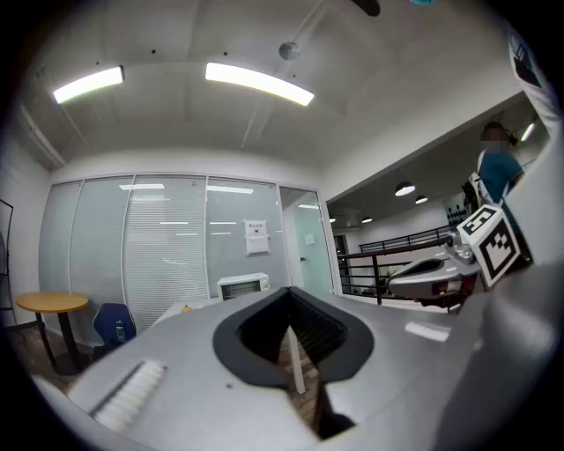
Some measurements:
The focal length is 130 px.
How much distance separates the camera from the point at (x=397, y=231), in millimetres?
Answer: Approx. 4604 millimetres.
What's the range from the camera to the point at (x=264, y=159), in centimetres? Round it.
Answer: Approx. 217 centimetres.
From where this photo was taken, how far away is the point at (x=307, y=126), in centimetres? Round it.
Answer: Approx. 235 centimetres.
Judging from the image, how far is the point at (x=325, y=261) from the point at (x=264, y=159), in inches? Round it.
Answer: Approx. 84 inches.
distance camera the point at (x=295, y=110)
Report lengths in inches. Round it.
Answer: Approx. 78 inches.
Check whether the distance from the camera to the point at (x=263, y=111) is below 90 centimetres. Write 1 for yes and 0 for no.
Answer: 0
